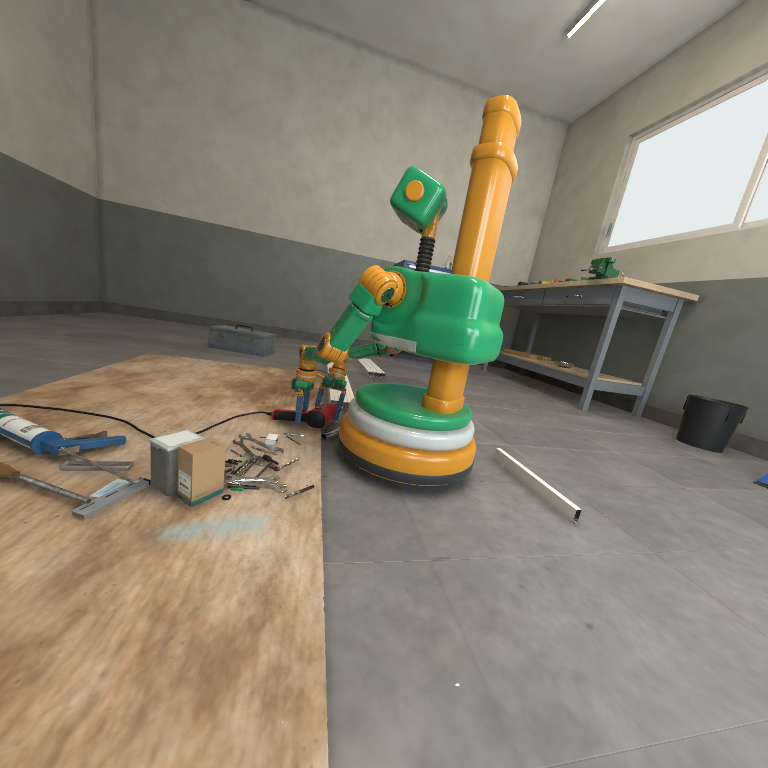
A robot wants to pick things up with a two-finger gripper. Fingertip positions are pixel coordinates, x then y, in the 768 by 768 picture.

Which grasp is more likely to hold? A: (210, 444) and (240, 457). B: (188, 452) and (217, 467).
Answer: B

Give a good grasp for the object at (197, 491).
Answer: [[174, 461], [227, 459]]

